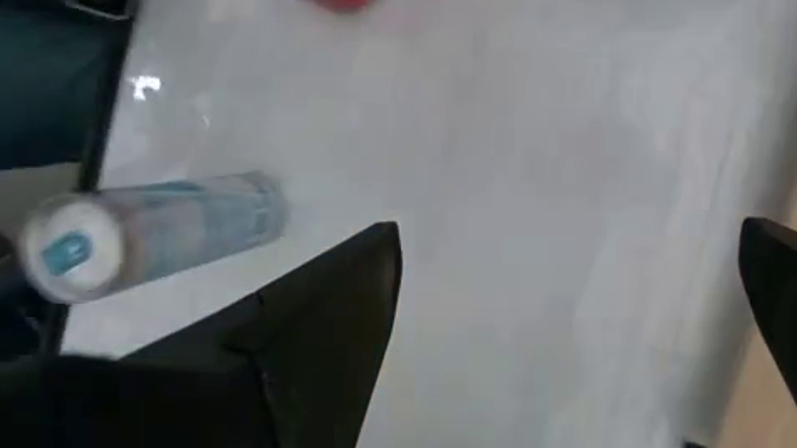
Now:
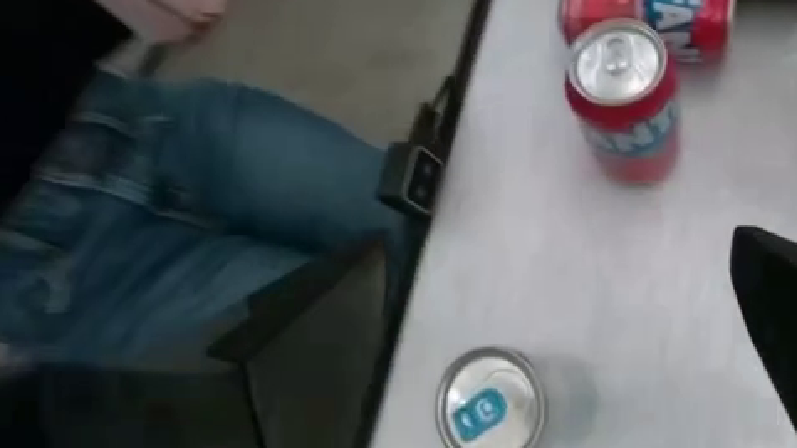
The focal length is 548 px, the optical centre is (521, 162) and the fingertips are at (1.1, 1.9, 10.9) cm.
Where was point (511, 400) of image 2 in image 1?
[99, 241]
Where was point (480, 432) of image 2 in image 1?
[69, 266]
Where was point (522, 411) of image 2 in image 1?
[109, 251]
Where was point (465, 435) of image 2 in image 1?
[54, 269]
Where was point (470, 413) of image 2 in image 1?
[57, 253]
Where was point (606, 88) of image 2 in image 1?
out of view
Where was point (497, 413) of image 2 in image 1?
[84, 252]
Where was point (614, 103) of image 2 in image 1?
out of view
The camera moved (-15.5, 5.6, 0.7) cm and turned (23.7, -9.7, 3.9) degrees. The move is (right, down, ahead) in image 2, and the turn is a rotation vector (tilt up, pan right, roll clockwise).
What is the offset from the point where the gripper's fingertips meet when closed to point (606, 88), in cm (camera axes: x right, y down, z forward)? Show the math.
Match in image 1: out of view, so can't triangulate
Depth by eye ≈ 29.7 cm
Right of the camera = (x - centre x) · depth / focal length = (606 - 521) · 29.7 / 548 = 4.6 cm
Down from the camera = (y - centre y) · depth / focal length = (88 - 162) · 29.7 / 548 = -4.0 cm
Offset = (right, down, depth) - fingertips = (4.6, -4.0, 29.7) - (1.1, 1.9, 10.9) = (3.5, -5.9, 18.8) cm
Between the fingers? no
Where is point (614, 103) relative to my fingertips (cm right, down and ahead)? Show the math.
Match in image 1: out of view, so can't triangulate
Depth by eye ≈ 29.3 cm
Right of the camera = (x - centre x) · depth / focal length = (614 - 521) · 29.3 / 548 = 5.0 cm
Down from the camera = (y - centre y) · depth / focal length = (103 - 162) · 29.3 / 548 = -3.2 cm
Offset = (right, down, depth) - fingertips = (5.0, -3.2, 29.3) - (1.1, 1.9, 10.9) = (3.9, -5.1, 18.4) cm
Between the fingers? no
